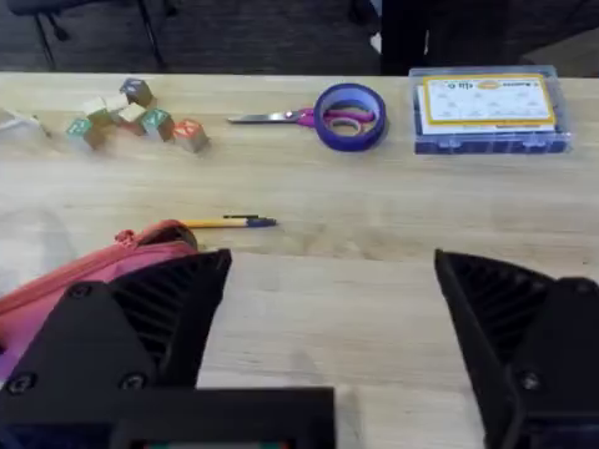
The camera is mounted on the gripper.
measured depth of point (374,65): 82.3 inches
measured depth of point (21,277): 22.1 inches
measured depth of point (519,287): 5.5 inches
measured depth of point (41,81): 30.2 inches
